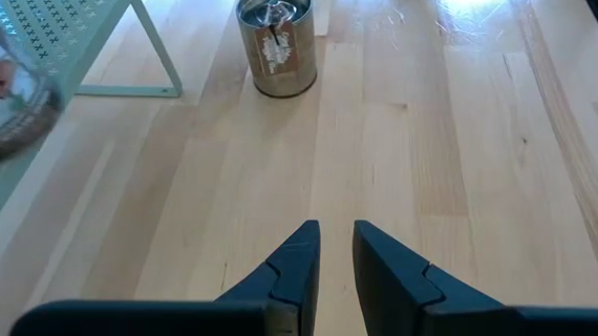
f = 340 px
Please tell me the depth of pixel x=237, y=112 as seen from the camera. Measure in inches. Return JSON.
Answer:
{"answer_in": 15.1}
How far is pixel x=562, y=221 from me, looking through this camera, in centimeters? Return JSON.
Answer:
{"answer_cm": 28.5}
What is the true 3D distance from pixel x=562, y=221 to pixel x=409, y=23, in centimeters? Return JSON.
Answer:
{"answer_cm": 29.3}
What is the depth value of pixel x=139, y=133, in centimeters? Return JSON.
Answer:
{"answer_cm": 38.1}
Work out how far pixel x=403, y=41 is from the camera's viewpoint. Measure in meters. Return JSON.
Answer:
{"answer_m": 0.425}
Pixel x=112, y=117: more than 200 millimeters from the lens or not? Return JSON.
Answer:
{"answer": true}
